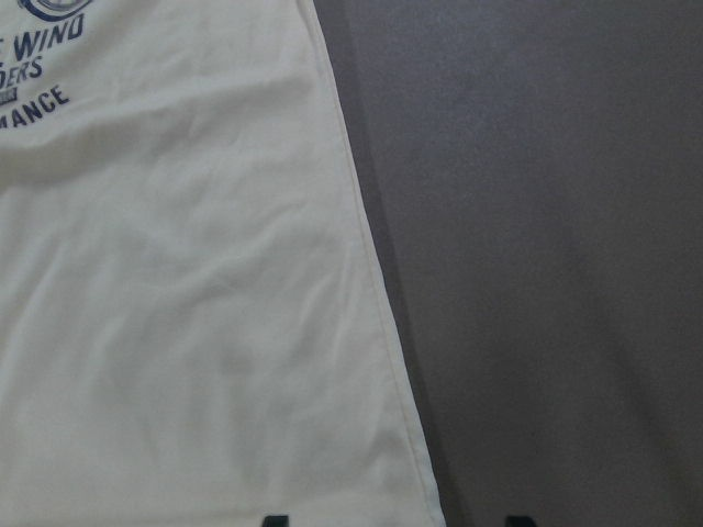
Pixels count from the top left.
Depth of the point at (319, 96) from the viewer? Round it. 23 cm
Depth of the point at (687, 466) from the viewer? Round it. 17 cm
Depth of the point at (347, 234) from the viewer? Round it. 21 cm
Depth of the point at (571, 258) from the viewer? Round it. 20 cm
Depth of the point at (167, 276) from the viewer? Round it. 21 cm
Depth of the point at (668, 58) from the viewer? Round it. 21 cm
